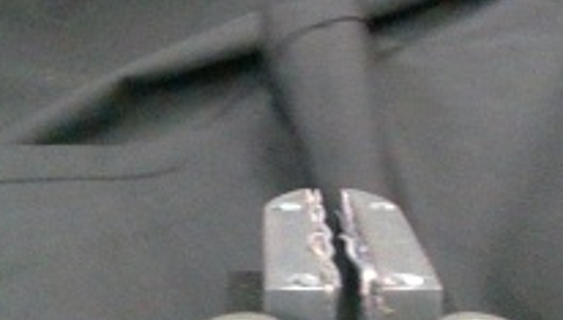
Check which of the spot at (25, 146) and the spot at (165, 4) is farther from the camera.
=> the spot at (165, 4)
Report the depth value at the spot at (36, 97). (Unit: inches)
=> 9 inches
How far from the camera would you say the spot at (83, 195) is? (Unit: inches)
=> 8 inches
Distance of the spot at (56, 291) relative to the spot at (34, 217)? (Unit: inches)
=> 1 inch
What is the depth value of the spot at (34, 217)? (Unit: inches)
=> 8 inches
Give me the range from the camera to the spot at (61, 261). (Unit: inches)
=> 7 inches
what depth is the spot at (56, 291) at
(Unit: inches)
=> 7 inches
